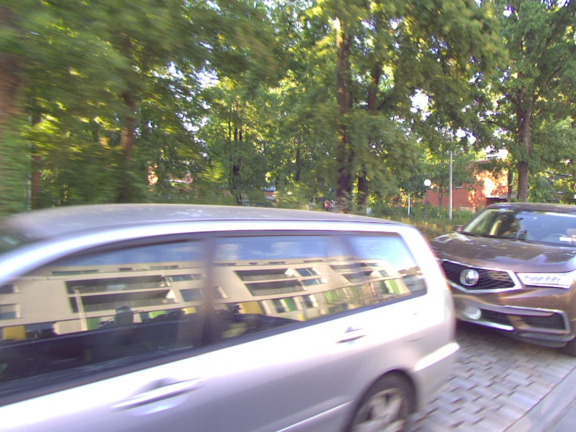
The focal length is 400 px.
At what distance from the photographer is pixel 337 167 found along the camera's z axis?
360 inches

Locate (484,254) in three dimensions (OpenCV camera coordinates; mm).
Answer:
(2208, 417, 4364)

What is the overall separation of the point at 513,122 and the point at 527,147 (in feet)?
5.10

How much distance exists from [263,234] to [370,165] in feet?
21.2

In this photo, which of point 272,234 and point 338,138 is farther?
point 338,138

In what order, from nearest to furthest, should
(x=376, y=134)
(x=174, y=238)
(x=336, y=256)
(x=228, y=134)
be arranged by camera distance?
1. (x=174, y=238)
2. (x=336, y=256)
3. (x=376, y=134)
4. (x=228, y=134)

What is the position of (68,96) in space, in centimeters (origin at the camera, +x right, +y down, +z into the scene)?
(-256, -135, 493)

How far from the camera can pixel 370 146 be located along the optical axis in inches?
360

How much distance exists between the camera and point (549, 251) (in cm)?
420

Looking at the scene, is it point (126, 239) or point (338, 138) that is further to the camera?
point (338, 138)

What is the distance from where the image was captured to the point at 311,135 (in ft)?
31.3

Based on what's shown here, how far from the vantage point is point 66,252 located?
1.43m

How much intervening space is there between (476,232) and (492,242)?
2.75ft

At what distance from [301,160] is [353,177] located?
53.8 ft

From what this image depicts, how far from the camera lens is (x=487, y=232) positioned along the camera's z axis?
528cm

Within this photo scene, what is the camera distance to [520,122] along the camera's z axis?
1395 centimetres

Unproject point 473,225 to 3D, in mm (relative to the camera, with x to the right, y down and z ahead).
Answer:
(2770, 140, 5777)

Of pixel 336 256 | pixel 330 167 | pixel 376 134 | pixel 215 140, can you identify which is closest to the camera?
pixel 336 256

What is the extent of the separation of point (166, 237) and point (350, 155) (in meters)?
8.25

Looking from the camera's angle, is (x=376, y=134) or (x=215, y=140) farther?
(x=215, y=140)

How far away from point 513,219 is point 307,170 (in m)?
5.27

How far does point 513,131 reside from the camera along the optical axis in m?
14.7

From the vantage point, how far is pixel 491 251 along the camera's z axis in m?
4.30
